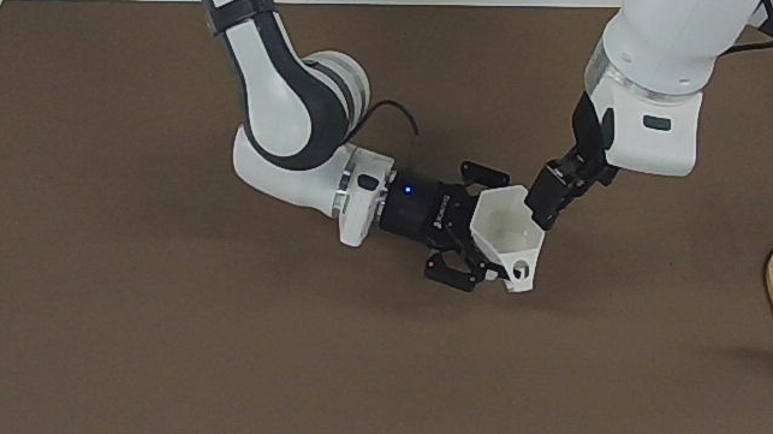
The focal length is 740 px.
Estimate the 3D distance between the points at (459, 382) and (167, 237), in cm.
42.9
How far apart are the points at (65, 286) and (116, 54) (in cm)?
40.0
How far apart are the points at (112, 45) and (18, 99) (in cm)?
15.8
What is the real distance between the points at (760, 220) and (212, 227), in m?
0.742
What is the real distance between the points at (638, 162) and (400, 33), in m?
0.727
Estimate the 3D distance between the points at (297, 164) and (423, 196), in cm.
15.3
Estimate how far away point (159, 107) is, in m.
1.105
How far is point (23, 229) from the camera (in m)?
0.981
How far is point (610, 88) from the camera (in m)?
0.560
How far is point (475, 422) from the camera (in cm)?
84.9
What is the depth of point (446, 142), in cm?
107.9
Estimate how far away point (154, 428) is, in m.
0.838
